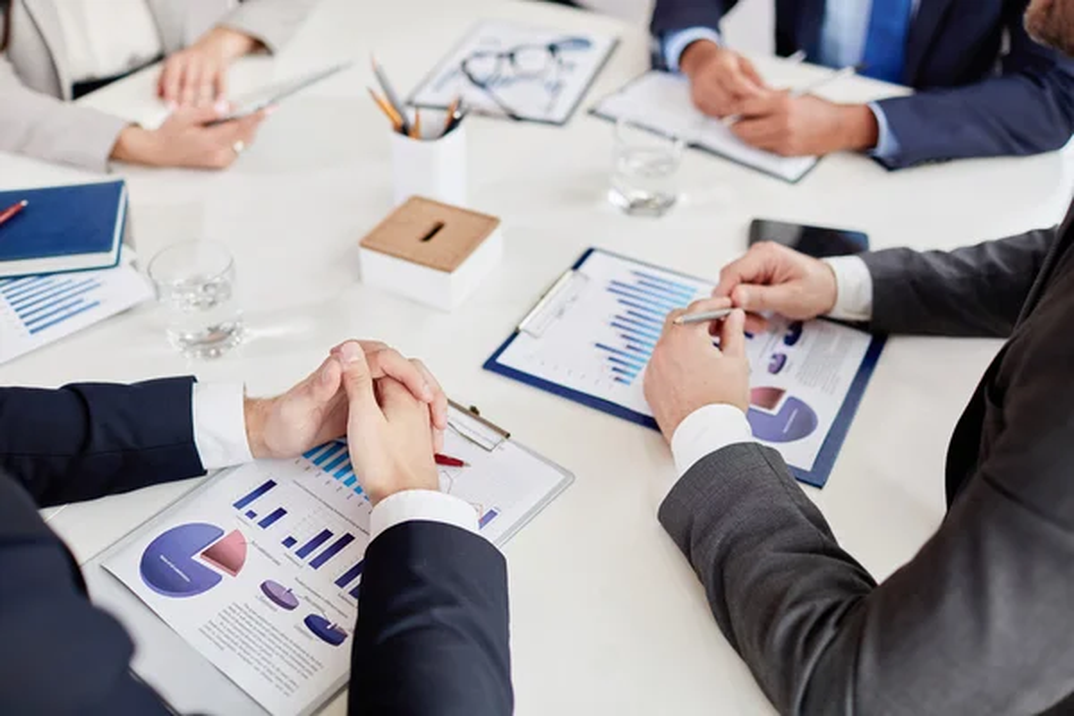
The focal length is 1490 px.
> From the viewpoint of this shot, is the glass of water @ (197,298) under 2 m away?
yes
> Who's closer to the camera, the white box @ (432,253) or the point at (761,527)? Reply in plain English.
For the white box @ (432,253) versus the point at (761,527), closer to the camera is the point at (761,527).
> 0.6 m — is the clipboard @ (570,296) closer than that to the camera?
no
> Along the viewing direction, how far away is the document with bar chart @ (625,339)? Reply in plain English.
Seen from the camera, the document with bar chart @ (625,339) lies at a depth of 1.23 m.
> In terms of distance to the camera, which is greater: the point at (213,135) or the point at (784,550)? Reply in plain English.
Ranking the point at (213,135) and the point at (784,550) by depth, the farther comes out as the point at (213,135).
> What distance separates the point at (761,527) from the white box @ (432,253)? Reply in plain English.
From the point at (761,527) to the white box @ (432,253) it is 0.39 m.
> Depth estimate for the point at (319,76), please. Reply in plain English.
The depth of the point at (319,76) is 1.56 m.
